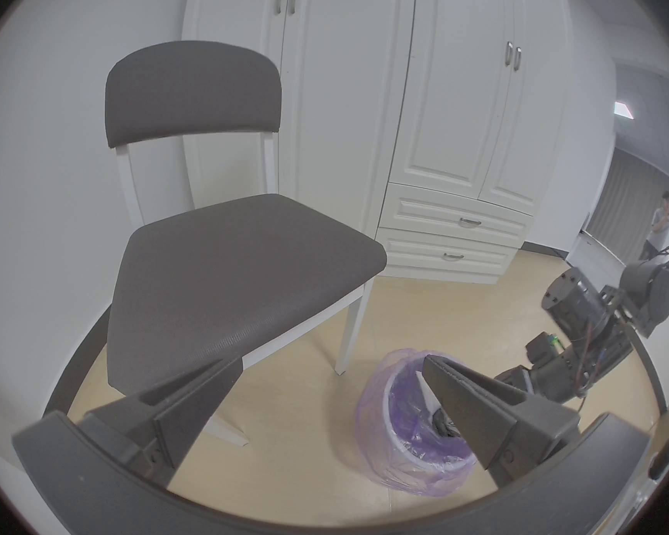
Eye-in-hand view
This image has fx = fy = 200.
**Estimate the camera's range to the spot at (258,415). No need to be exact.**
44 cm

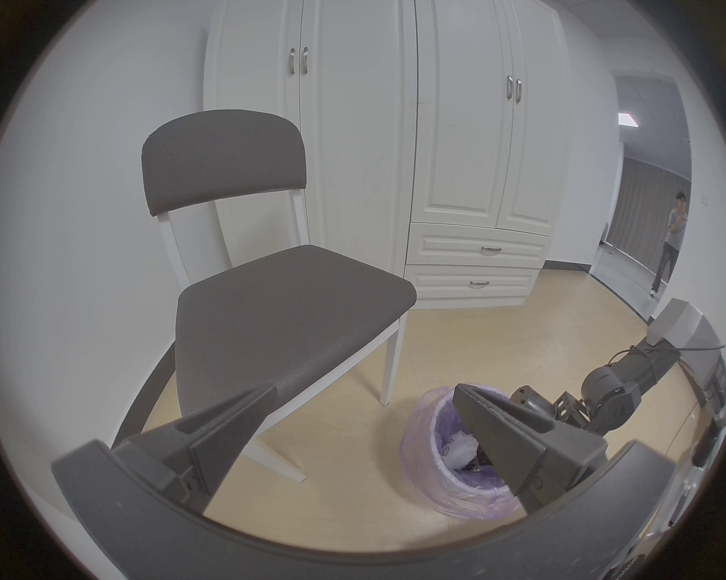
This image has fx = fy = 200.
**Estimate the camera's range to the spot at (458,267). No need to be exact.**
84 cm

